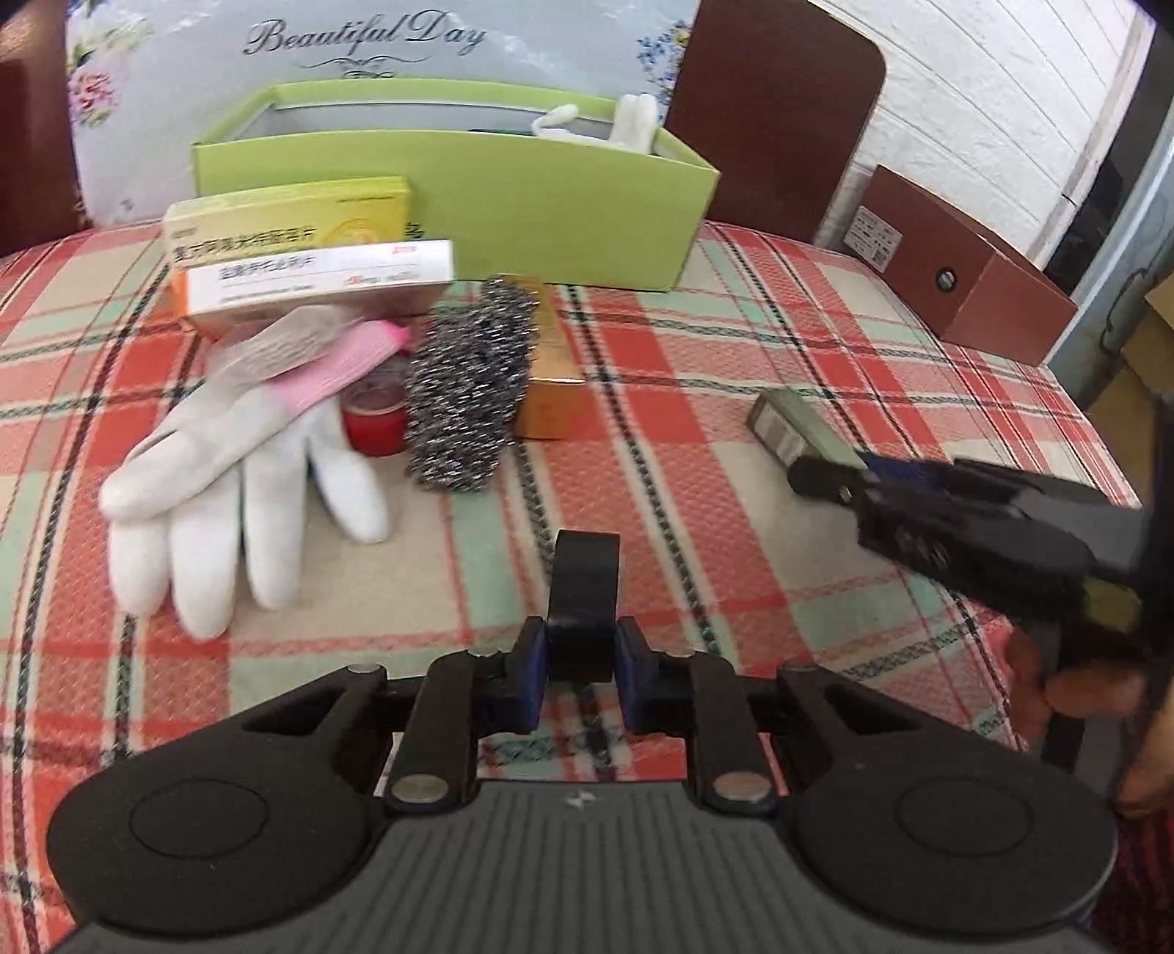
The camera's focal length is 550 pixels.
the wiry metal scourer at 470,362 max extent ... 8 cm
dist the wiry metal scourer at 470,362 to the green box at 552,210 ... 14 cm
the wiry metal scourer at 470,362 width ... 4 cm
